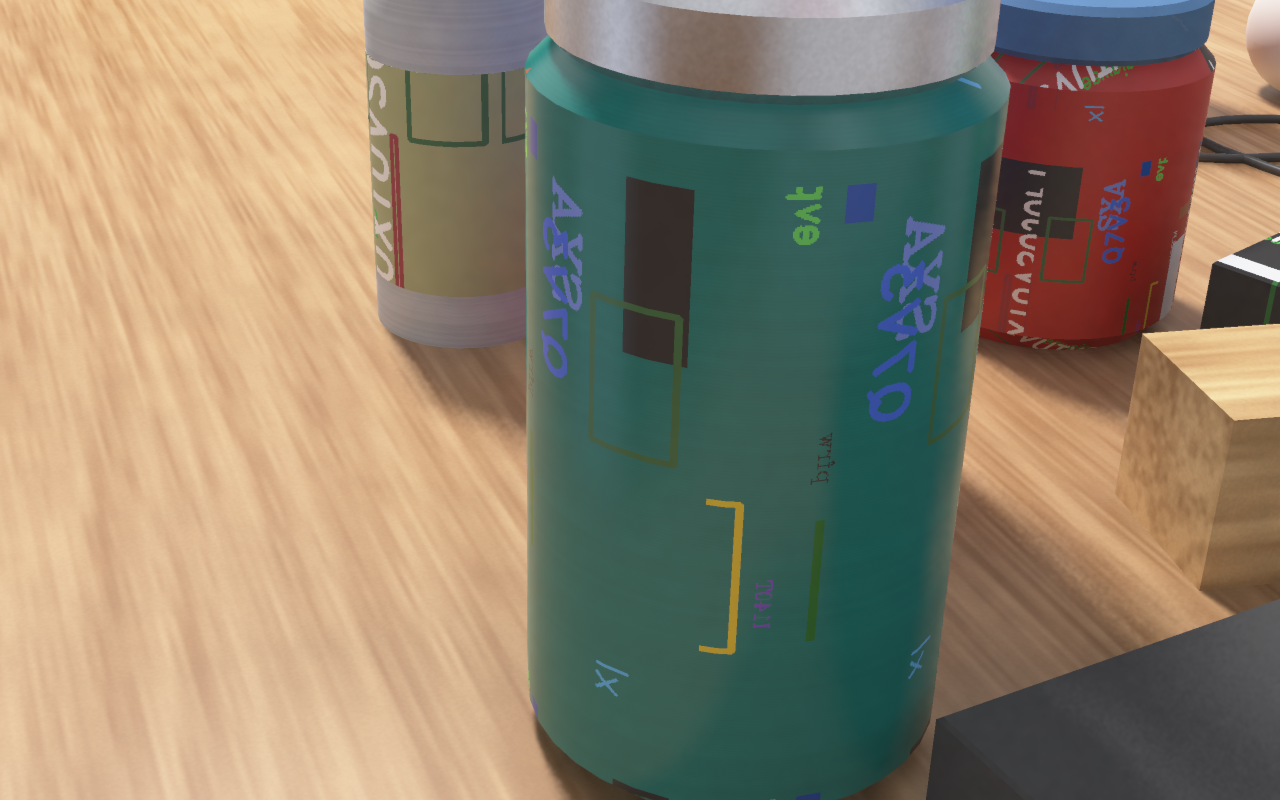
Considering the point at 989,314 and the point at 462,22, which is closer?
the point at 462,22

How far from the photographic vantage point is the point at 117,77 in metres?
0.674

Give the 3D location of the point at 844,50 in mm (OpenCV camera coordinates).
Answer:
(28, -48, 246)

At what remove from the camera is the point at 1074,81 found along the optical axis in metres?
0.444

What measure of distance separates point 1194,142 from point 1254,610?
0.170m

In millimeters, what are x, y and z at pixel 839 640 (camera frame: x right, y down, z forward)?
(33, 39, 290)

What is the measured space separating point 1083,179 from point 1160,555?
0.361 feet

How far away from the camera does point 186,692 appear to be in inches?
13.36

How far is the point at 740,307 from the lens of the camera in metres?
0.260

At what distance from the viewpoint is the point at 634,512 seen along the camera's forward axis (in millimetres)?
282

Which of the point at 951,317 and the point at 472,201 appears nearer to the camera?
the point at 951,317

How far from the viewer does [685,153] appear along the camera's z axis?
251 millimetres

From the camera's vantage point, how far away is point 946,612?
0.370 metres

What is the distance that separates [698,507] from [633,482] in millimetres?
11

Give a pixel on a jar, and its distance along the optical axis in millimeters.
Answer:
(1094,166), 452 millimeters

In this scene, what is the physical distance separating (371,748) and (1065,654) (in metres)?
0.139

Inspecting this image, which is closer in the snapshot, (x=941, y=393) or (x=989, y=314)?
(x=941, y=393)

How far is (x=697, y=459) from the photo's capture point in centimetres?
27.3
